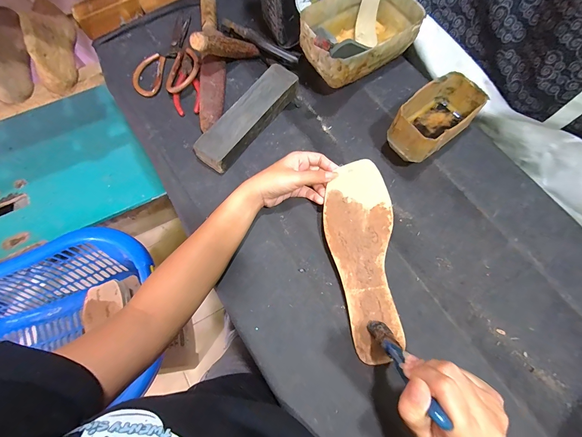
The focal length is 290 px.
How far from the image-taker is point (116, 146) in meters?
0.751

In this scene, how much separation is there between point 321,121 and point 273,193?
0.210 metres

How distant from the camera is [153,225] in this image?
1104 millimetres

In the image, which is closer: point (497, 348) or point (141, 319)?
point (141, 319)

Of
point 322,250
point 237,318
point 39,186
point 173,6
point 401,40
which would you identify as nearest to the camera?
point 237,318

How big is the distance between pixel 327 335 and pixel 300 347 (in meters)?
0.036

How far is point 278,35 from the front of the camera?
50.1 centimetres

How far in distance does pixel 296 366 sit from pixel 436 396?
182 mm

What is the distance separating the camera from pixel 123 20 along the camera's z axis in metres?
0.557

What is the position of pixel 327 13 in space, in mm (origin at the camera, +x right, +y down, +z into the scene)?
(60, -336, 475)

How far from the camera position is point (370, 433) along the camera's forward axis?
0.321 m

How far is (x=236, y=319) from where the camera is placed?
36.1 centimetres

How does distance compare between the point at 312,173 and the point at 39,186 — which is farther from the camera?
the point at 39,186

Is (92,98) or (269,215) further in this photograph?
(92,98)

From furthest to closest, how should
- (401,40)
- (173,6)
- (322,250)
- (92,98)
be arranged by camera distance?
(92,98)
(173,6)
(401,40)
(322,250)

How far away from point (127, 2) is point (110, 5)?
0.101 feet

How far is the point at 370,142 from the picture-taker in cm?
48.6

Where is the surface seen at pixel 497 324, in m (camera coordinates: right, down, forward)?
(0.279, 0.143, 0.388)

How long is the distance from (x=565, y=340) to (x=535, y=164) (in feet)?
1.211

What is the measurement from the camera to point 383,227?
37.0 centimetres

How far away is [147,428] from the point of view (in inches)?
7.54

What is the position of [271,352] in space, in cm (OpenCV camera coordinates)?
(-2.3, 16.2, 34.8)

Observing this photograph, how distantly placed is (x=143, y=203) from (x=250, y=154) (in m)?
0.400
